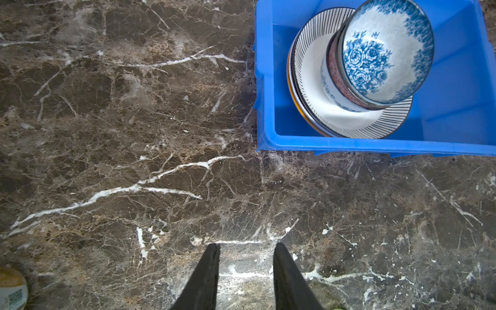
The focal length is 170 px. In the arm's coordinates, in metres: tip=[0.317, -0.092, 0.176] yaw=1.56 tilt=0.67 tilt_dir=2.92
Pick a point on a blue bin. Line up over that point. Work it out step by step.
Blue bin: at (264, 107)
Going straight down, the gripper lands at: (224, 214)
Offset right in the picture ≈ 0.034 m
Offset up in the picture ≈ 0.114 m
Picture right, in the arm's axes = (cos(yaw), sin(yaw)) = (cos(1.56), sin(1.56)) = (0.011, 1.000)
Picture up, in the arm's axes = (-sin(yaw), cos(yaw)) = (-1.000, 0.011)
Move = offset right × picture right + offset up × picture up = 0.034 × (0.011, 1.000) + 0.114 × (-1.000, 0.011) = (-0.114, 0.035) m
Target = tip + move = (0.317, -0.092) + (-0.114, 0.035) = (0.203, -0.057) m
Length of the move = √((-0.114)² + 0.035²) = 0.119 m
Lined up to begin with (within 0.02 m)? 0.119 ≥ 0.02, so no
